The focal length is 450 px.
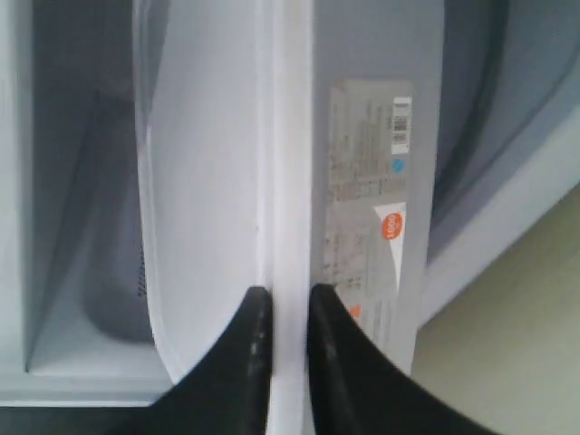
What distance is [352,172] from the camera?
0.389ft

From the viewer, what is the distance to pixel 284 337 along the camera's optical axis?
0.364ft

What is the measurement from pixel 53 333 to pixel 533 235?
0.267 metres

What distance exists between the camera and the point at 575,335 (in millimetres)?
187

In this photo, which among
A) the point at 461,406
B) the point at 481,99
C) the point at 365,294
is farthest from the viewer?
the point at 461,406

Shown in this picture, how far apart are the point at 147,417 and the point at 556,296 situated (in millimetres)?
192

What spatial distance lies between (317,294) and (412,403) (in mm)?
44

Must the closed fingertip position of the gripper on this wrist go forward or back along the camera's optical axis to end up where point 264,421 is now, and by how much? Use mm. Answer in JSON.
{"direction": "back", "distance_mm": 23}

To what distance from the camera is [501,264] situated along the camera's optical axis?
228mm

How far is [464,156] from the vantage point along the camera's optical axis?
20.7cm

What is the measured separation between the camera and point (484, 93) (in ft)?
0.644

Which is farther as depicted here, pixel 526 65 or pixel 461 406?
pixel 461 406

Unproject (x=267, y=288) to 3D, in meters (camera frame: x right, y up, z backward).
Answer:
(-0.005, -0.023, -0.115)

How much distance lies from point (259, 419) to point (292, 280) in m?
0.033

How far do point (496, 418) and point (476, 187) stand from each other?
0.370ft

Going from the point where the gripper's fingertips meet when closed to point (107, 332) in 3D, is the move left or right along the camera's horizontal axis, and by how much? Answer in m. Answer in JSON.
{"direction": "left", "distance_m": 0.111}

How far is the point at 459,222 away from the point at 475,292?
52 millimetres

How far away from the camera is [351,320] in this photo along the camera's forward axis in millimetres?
96

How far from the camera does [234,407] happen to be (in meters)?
0.066

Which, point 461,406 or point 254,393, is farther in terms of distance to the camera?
point 461,406

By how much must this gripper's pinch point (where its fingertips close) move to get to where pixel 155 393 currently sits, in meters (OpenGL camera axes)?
(-0.078, -0.083, -0.144)

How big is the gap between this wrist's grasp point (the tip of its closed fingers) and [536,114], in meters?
0.129

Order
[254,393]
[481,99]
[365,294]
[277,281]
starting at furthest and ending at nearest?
1. [481,99]
2. [365,294]
3. [277,281]
4. [254,393]

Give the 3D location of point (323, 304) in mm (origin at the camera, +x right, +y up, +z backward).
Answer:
(8, -24, -103)

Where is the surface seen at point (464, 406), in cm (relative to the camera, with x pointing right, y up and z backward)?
(9.2, -10.9, -23.6)

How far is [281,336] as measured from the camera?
111 mm
